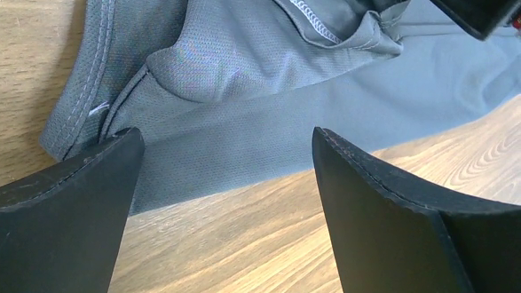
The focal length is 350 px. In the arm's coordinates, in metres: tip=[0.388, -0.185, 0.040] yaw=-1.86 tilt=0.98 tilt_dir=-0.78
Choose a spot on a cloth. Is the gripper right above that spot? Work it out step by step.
Cloth: at (248, 25)
Going straight down, the gripper lands at: (197, 128)
Gap right in the picture ≈ 0.025 m
Gap up in the picture ≈ 0.050 m
Picture right, in the arm's axes = (cos(yaw), sin(yaw)) = (cos(-1.86), sin(-1.86)) = (-0.285, -0.958)
Picture up, in the arm's axes = (-sin(yaw), cos(yaw)) = (0.958, -0.285)
Move = gap right × picture right + gap up × picture up = 0.025 × (-0.285, -0.958) + 0.050 × (0.958, -0.285) = (0.041, -0.038) m
Target = tip + move = (0.388, -0.185) + (0.041, -0.038) = (0.429, -0.223) m
Distance to move = √(0.041² + (-0.038)²) = 0.056 m
Lined up (within 0.02 m)? 0.056 ≥ 0.02, so no
